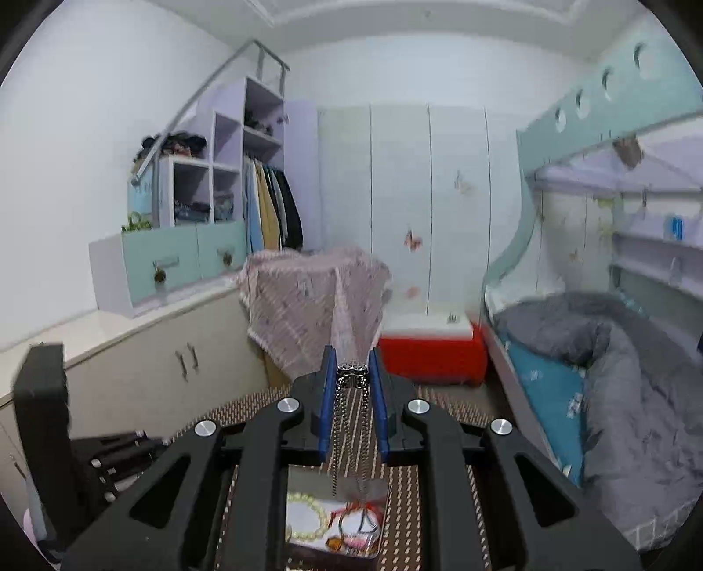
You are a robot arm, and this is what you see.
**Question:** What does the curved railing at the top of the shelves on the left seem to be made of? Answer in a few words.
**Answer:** Shiny metal

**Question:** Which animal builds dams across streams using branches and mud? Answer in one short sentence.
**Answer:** Beavers build dams from branches and mud.

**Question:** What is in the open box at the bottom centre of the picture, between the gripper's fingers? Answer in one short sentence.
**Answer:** It holds what look like beaded bracelets and other small trinkets.

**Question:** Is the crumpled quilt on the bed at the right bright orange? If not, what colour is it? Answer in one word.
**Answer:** Grey

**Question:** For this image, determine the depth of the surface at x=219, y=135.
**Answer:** Approximately 122 centimeters

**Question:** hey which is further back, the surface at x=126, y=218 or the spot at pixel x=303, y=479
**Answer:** The surface at x=126, y=218

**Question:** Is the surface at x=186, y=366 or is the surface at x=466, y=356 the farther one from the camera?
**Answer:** The surface at x=466, y=356

